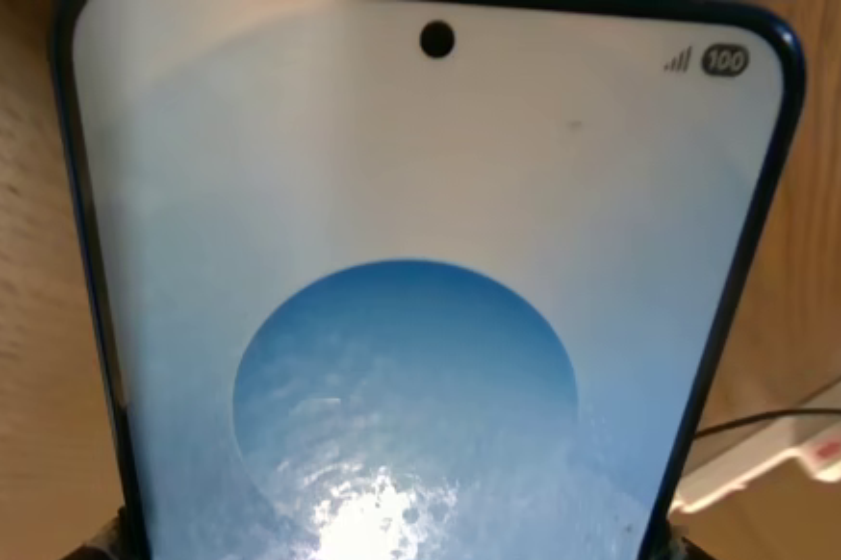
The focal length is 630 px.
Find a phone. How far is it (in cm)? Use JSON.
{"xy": [424, 199], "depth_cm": 6.7}
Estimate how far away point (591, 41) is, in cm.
6.1
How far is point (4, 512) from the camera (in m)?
0.143
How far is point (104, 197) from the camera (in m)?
0.067
